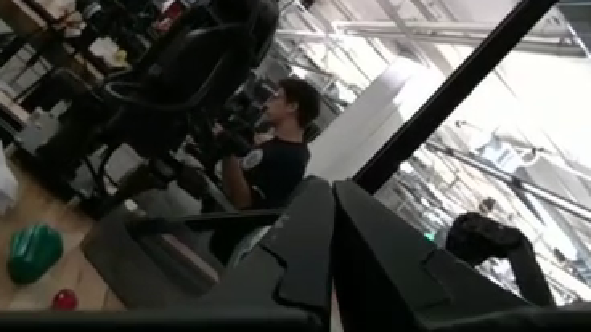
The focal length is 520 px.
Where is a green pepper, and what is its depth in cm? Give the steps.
Location: (37, 246)
Edges: (8, 265), (61, 239)
Size in pixels = sqrt((61 - 8)**2 + (265 - 239)**2) = 59 px
Physical size ~ 5.6 cm
Distance = focal length * physical size / size in pixels = 520 * 5.6 / 59 = 49.4 cm
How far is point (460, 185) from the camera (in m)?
5.09
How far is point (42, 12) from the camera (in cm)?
159.7
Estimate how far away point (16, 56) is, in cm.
188.3
